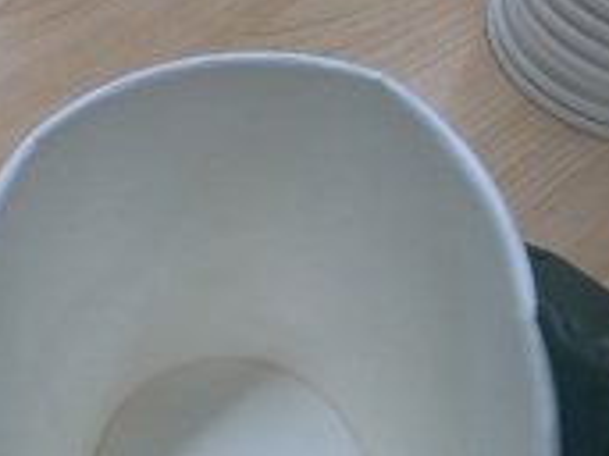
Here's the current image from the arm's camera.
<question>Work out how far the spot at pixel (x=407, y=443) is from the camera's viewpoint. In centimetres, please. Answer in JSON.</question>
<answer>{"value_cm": 11.8}</answer>
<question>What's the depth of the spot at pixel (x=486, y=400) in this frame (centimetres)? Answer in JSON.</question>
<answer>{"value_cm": 9.8}</answer>
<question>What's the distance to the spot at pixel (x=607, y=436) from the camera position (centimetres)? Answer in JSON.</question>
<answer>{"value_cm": 8.0}</answer>
